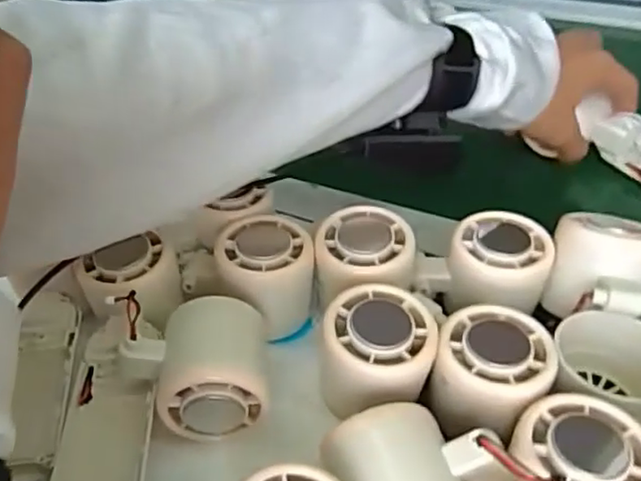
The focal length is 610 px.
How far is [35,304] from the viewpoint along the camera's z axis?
0.328 metres

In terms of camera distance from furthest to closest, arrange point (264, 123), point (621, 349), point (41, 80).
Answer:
point (621, 349) → point (264, 123) → point (41, 80)

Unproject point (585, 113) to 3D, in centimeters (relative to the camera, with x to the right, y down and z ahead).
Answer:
(20.3, -9.7, 50.2)

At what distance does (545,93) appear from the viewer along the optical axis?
0.400 m

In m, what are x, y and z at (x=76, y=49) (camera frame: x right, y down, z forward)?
(-0.104, -0.081, 0.257)

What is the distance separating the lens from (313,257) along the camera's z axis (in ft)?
1.139

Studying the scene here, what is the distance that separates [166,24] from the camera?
0.281 meters

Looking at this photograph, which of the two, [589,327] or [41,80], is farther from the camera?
[589,327]

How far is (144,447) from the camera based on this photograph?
0.279 m

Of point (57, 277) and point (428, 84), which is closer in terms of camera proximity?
point (57, 277)

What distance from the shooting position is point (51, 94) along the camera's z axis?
250 millimetres

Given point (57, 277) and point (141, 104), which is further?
point (57, 277)

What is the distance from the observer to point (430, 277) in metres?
0.372

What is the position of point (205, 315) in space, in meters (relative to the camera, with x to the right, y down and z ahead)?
(-0.060, 0.039, 0.313)

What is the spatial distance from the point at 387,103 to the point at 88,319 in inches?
8.66

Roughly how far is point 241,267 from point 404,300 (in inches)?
3.45

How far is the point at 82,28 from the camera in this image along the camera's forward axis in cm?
26.0

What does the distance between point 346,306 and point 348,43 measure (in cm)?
13.2

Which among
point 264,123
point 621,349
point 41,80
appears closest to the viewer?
point 41,80

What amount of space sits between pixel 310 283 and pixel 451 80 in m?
0.149

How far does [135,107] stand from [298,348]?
0.550 ft

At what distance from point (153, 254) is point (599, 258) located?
24.3cm

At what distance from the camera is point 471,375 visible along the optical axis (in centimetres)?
29.3
